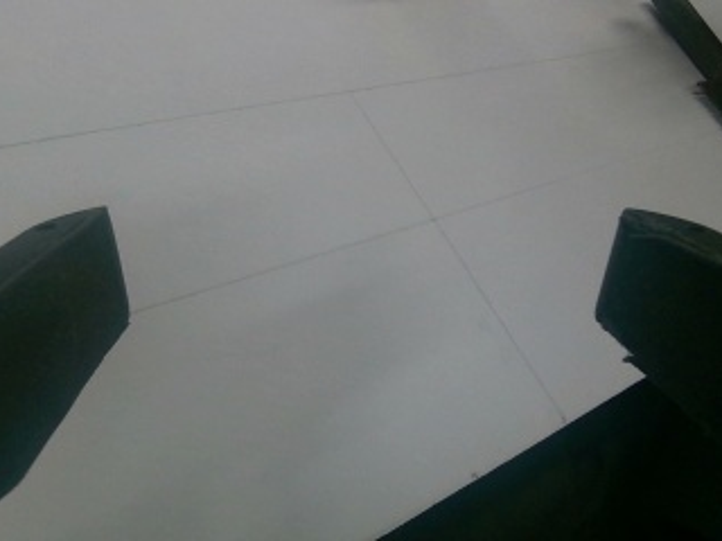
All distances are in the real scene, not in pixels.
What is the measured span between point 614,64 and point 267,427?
1.193ft

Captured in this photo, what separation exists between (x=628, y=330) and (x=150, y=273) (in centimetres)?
16.2

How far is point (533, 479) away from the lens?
19.4 centimetres

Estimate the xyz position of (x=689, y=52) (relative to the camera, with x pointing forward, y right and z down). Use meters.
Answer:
(0.407, 0.261, -0.174)

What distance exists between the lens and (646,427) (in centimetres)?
22.5

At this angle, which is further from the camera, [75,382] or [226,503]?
[226,503]

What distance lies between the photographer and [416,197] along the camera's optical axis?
25.0 centimetres

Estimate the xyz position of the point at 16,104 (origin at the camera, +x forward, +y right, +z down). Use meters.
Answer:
(0.206, -0.154, -0.074)

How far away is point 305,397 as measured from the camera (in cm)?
18.0

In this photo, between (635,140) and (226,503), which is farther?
(635,140)

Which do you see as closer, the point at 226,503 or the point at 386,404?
the point at 226,503

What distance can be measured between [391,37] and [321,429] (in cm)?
25.1

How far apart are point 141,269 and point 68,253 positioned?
0.12 m

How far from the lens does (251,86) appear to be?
0.839ft

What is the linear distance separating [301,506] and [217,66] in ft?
0.72

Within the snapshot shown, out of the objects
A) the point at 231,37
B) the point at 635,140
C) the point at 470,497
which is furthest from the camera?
the point at 635,140

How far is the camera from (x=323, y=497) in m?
0.17

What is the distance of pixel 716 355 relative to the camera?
72mm

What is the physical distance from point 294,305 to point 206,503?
0.08m

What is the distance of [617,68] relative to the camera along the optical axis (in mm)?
370

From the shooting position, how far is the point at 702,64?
0.40m

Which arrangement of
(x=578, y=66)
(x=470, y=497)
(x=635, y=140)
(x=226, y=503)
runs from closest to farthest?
(x=226, y=503)
(x=470, y=497)
(x=635, y=140)
(x=578, y=66)

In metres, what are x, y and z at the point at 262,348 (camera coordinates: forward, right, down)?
(0.185, -0.038, 0.030)
